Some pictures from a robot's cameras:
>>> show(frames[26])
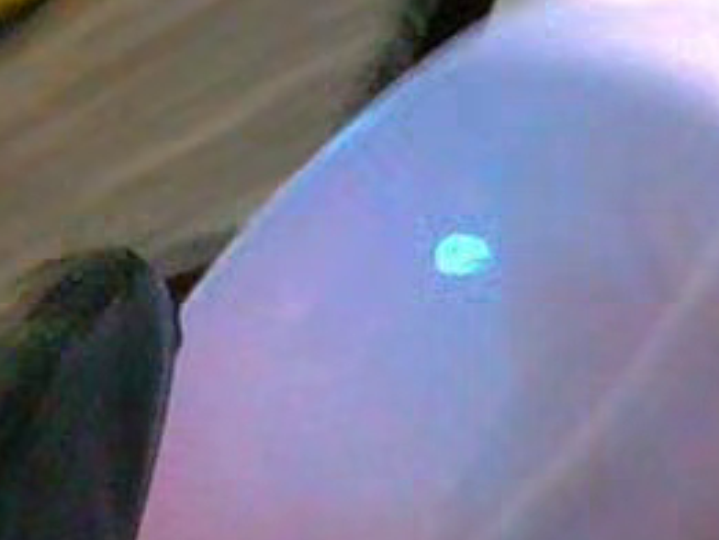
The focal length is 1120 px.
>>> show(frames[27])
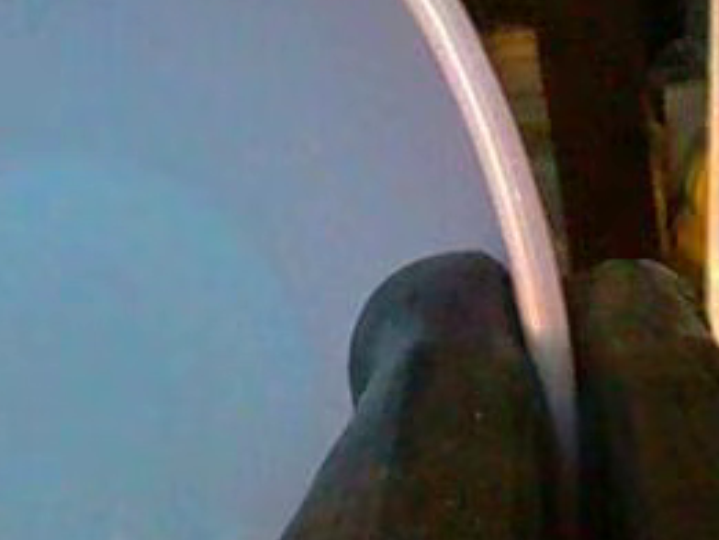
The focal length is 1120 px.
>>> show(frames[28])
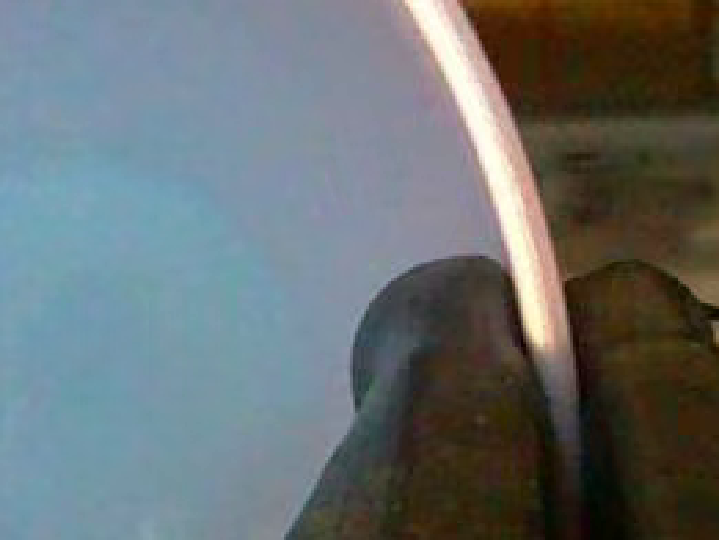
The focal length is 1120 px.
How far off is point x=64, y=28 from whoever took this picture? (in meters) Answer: 0.123
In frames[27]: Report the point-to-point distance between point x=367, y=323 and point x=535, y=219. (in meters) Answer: 0.016
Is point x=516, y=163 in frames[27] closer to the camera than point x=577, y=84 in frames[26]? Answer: yep
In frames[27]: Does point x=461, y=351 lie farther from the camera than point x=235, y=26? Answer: nope
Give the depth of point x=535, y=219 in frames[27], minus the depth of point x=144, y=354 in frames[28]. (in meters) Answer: -0.051
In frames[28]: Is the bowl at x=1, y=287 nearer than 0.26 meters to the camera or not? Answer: yep
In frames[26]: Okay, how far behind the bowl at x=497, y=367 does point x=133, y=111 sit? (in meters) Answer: 0.339
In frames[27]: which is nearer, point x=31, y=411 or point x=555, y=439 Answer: point x=555, y=439
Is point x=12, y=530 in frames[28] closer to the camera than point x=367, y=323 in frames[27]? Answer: nope
